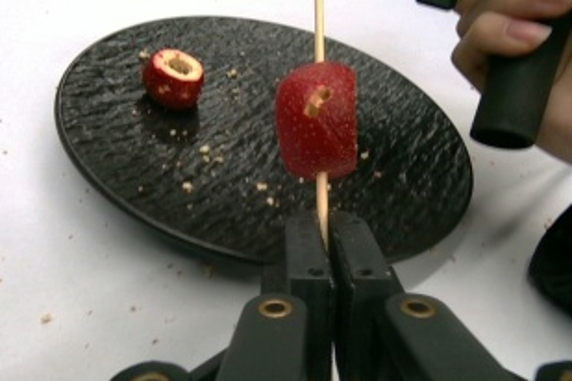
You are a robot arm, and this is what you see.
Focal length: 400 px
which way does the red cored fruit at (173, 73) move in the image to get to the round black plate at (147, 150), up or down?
Down.

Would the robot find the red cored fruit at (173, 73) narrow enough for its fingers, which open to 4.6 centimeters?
Yes.

